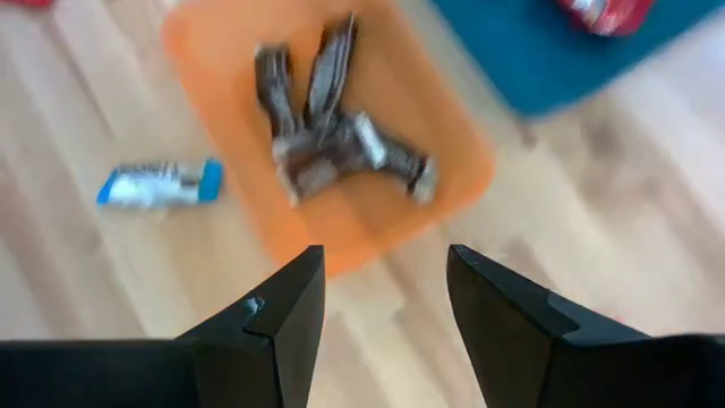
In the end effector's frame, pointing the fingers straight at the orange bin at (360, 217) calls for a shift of 1.2 cm left and 4.4 cm down.
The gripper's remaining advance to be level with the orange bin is 14.0 cm.
